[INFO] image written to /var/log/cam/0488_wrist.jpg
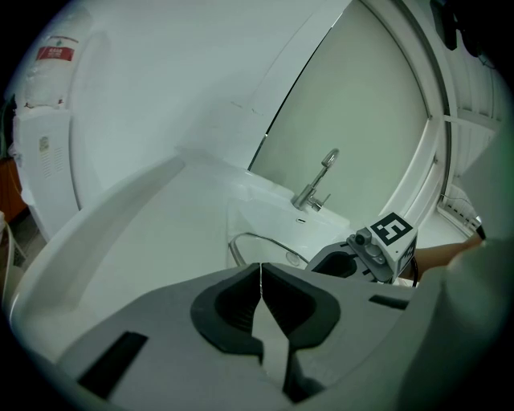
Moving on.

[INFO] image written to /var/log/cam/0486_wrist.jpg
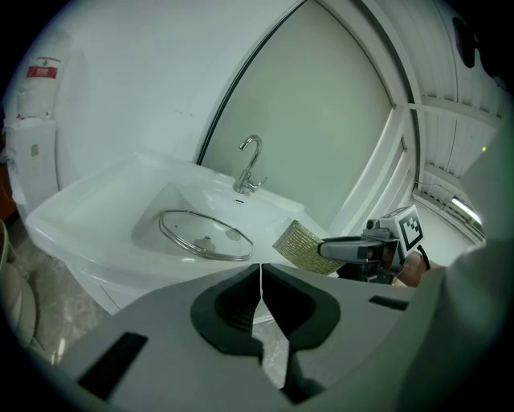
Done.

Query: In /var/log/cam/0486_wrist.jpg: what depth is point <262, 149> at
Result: 730 mm
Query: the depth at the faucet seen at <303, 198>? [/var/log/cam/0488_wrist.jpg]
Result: 488 mm
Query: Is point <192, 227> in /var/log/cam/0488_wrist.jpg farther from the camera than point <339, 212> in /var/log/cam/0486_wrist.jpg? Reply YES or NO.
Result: NO
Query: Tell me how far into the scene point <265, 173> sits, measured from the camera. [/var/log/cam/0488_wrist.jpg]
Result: 612 mm
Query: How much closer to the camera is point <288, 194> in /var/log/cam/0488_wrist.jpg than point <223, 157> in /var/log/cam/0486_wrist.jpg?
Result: 156 mm
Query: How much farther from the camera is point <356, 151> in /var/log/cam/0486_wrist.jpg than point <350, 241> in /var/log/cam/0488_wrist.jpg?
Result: 833 mm
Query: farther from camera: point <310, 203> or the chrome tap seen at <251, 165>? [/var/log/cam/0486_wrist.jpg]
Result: point <310, 203>
